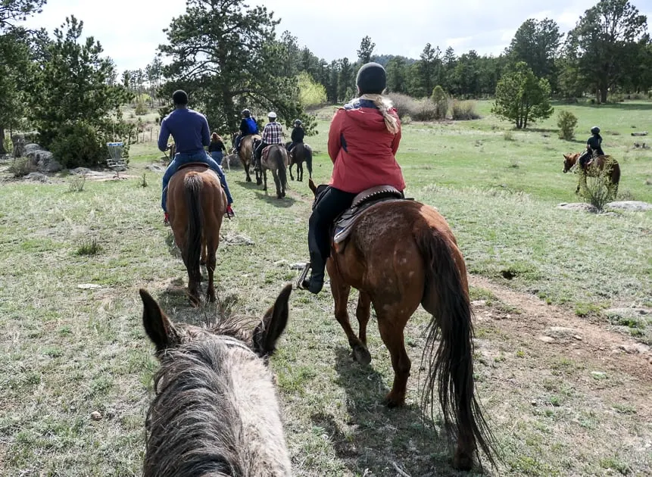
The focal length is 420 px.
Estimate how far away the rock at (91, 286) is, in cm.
625.8
